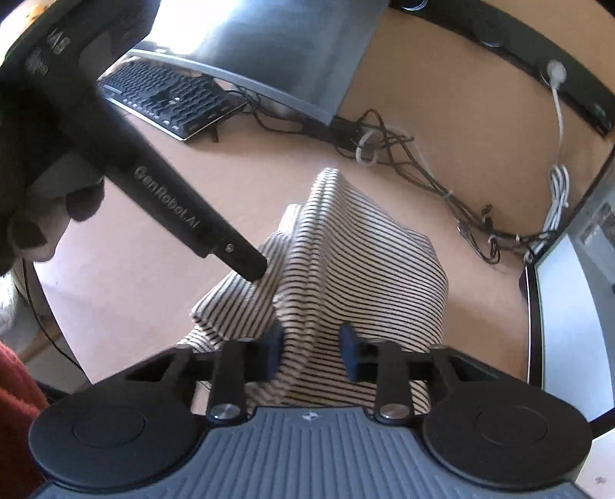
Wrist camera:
What depth does the camera see the spot at pixel 467,229 at? Round it. Spell it out. forty-six centimetres
please estimate depth for the spot at pixel 298,50
Round it. Spell it out. thirty-three centimetres
How far is the spot at pixel 205,44 beyond the spot at pixel 478,429 as seen from the camera? Round it. Spell it out. thirty-five centimetres
Can you tell how far the spot at pixel 491,141 is from the camera? Round it. Spell it out. forty-one centimetres
Is the spot at pixel 512,209 less than 100 centimetres from the camera? yep
How far is the spot at pixel 512,209 from the spot at pixel 298,50? Round it. Spell it out. forty-six centimetres
